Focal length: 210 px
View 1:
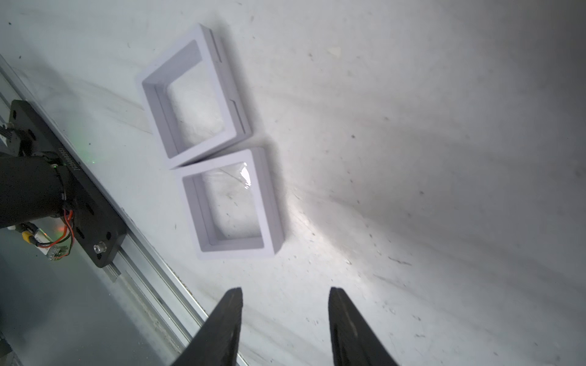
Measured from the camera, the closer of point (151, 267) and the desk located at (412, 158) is the desk located at (412, 158).
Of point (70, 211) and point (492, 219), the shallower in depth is point (492, 219).
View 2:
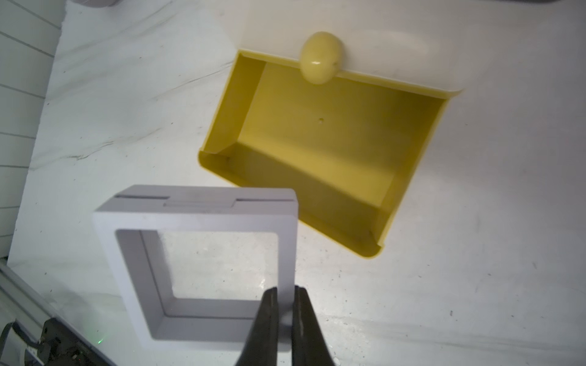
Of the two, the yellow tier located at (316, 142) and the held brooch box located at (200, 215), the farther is the yellow tier.
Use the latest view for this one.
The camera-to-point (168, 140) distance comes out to 306 millimeters.
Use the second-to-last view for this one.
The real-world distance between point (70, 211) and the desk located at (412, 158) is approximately 317 millimeters.
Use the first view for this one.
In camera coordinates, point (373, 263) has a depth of 131 millimeters.
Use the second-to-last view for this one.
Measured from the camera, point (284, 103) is 132 millimeters away.
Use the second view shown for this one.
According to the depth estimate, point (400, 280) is 213 millimeters from the camera.
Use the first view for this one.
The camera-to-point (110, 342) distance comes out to 262 millimeters.
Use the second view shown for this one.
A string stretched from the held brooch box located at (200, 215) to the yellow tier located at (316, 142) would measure 192 millimeters.
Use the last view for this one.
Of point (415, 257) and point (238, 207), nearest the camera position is point (238, 207).
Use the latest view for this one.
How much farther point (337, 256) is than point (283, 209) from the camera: 159 millimeters.
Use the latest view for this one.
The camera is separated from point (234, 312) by 103 millimeters.
